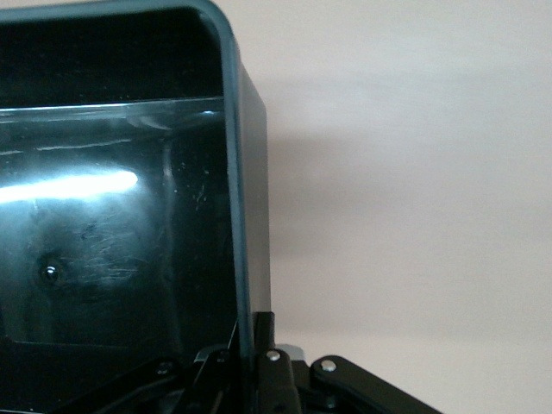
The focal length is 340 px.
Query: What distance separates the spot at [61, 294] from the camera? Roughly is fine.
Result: The distance from the camera to the spot at [61, 294] is 11 inches.
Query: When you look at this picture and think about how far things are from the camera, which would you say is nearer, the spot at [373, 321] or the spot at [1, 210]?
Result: The spot at [373, 321] and the spot at [1, 210] differ in depth, and the closer of them is the spot at [1, 210].
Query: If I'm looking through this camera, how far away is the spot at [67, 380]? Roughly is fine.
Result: The camera is separated from the spot at [67, 380] by 9 inches.
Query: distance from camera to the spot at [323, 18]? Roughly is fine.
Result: The camera's distance to the spot at [323, 18] comes out to 12 inches.
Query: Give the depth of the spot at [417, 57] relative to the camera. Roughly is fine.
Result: The spot at [417, 57] has a depth from the camera of 12 inches.
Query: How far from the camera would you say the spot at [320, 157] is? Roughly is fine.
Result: From where the picture was taken, the spot at [320, 157] is about 13 inches away.
